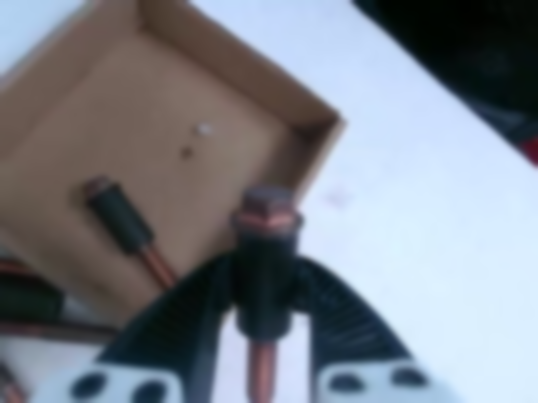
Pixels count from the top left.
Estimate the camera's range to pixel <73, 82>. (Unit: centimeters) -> 23.3
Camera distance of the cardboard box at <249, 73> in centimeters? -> 24.8
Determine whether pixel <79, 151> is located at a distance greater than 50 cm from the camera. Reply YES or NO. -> NO
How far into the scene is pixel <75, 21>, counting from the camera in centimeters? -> 20.8
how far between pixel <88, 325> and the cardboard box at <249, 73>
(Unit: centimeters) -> 17.6
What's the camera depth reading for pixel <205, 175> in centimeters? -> 24.7
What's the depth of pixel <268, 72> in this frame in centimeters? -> 23.8
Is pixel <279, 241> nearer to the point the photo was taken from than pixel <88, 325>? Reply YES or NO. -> YES
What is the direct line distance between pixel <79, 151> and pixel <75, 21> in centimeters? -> 7.2
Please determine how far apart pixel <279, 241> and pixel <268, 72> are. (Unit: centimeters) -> 15.9
